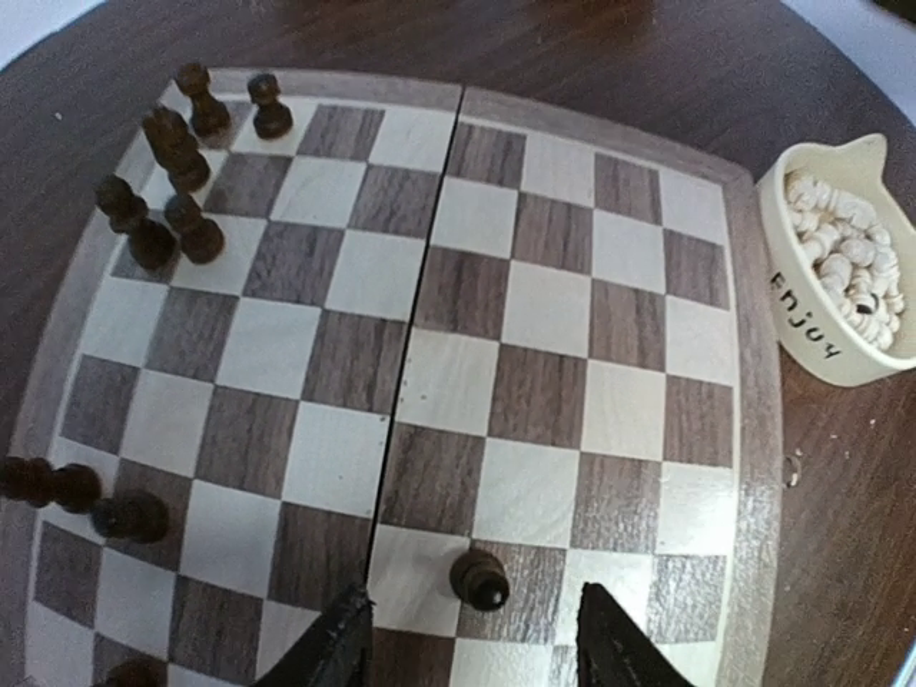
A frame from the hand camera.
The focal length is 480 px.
Query: How far above or below the gripper's pointing line is the dark pawn at [275, 118] in the wrist camera image? Measure in centimeters.
Result: 10.5 up
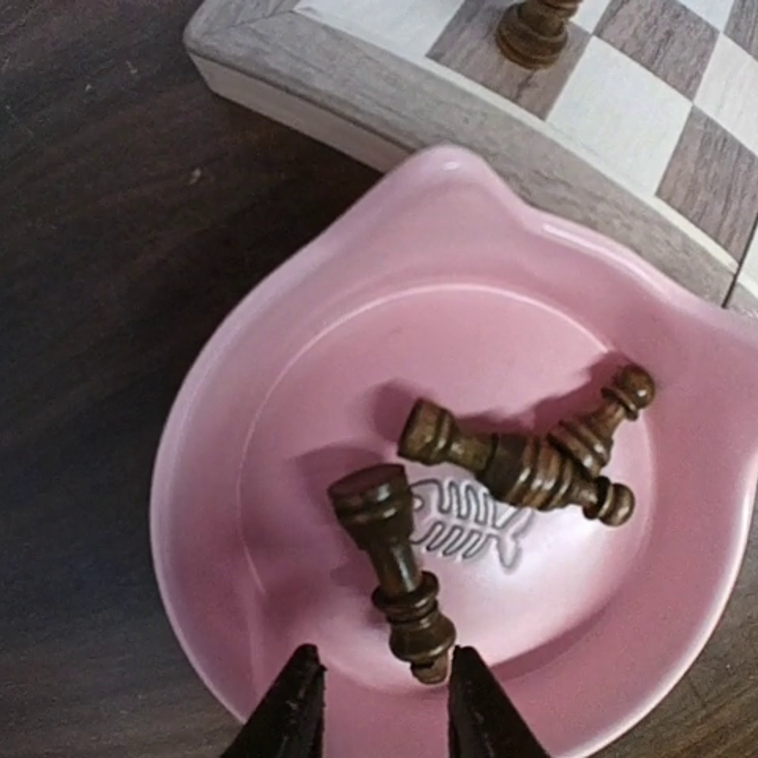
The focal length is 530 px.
Query: How far above or below the gripper's pointing line is the dark brown pawn at [583, 438] in the wrist camera image? Measure in centimeters.
Result: 3.2 up
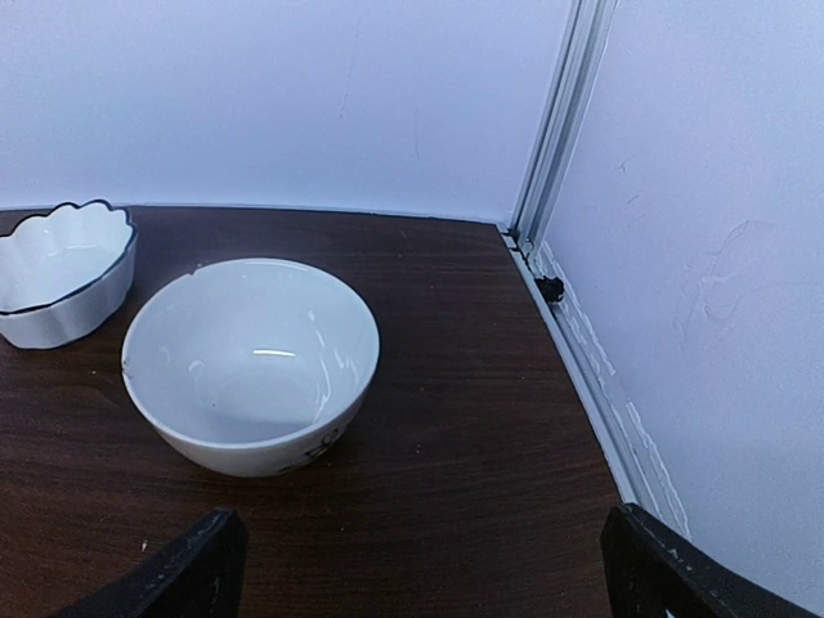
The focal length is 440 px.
Query: How far above or below the gripper's pointing line is the scalloped white bowl at [67, 258] in the wrist camera image? Measure in centimeters.
Result: 1.2 up
